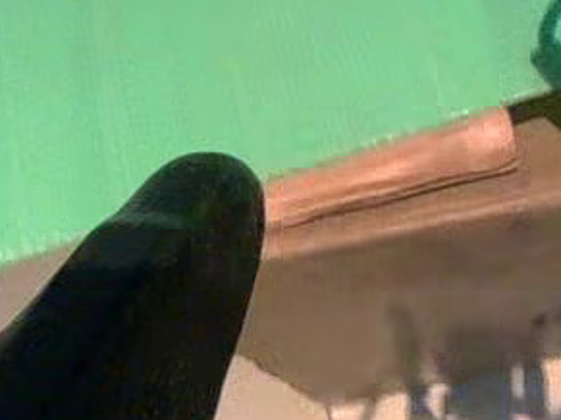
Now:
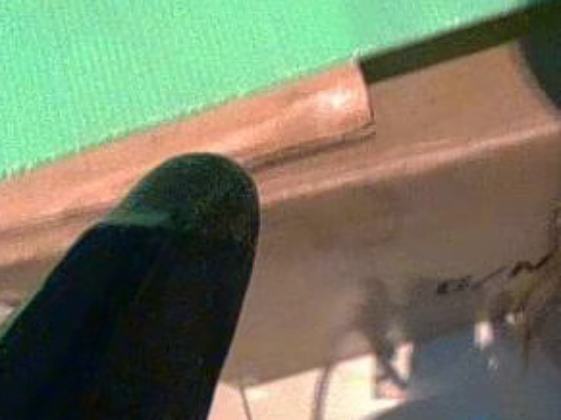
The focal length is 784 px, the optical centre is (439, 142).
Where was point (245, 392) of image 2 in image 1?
[331, 410]
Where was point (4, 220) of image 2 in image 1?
hidden
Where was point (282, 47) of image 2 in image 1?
[443, 90]
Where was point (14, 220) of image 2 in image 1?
hidden
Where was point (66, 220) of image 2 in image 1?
hidden
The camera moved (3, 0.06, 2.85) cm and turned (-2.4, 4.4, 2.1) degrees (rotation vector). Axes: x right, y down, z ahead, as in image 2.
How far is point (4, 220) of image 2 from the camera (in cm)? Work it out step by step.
Same point in image 1: hidden, so can't triangulate
Estimated depth ≈ 23.5 cm
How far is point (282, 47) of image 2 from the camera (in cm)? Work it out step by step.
Same point in image 1: (443, 90)
Lens distortion: small
With the camera's turn undone = (443, 90) rotated by (2.4, -4.4, -2.1) degrees = (380, 58)
Shift in x = 380 - 282 = 98 px
Pixels from centre = 380 - 439 = -59 px
Depth = (focal length × move right - pixels from centre × move ahead) / shift = (784 × 3 - (-59) × 2.85) / 98 = (2352 - (-168.15)) / 98 = 2520.15 / 98 = 25.7 cm
